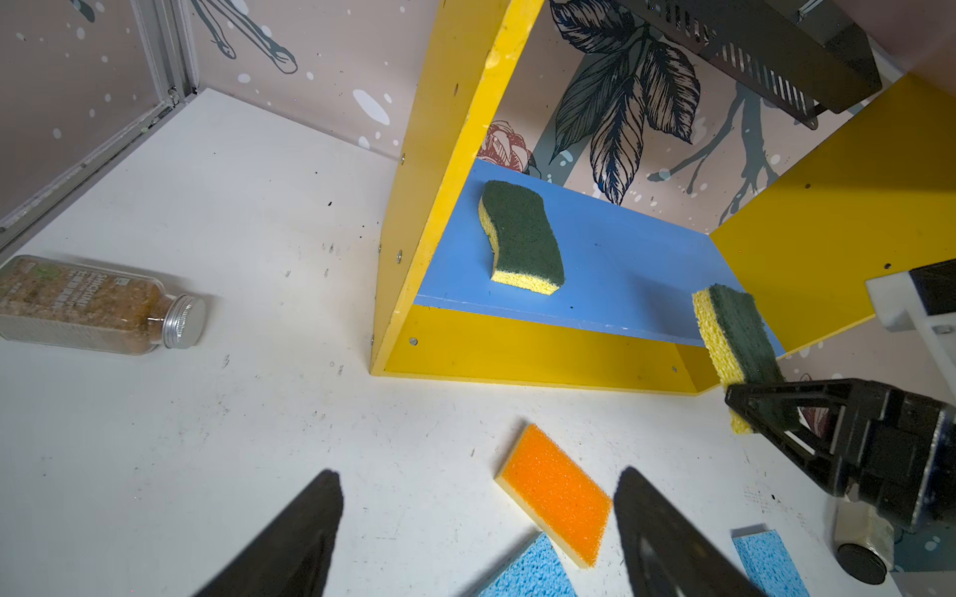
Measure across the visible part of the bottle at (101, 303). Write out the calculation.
True span ≈ 6.1 cm
Opposite edges: (96, 350), (106, 268)
Apparent span = sqrt((106 - 96)^2 + (350 - 268)^2) = 83 px
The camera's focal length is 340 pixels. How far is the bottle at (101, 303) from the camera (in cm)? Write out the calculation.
Distance = focal length * true span / apparent span = 340 * 6.1 / 83 = 25.0 cm
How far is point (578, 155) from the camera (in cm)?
61.2
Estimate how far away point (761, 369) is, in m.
0.27
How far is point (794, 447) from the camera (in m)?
0.22
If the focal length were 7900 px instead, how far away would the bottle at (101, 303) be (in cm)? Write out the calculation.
Distance = focal length * true span / apparent span = 7900 * 6.1 / 83 = 580.6 cm
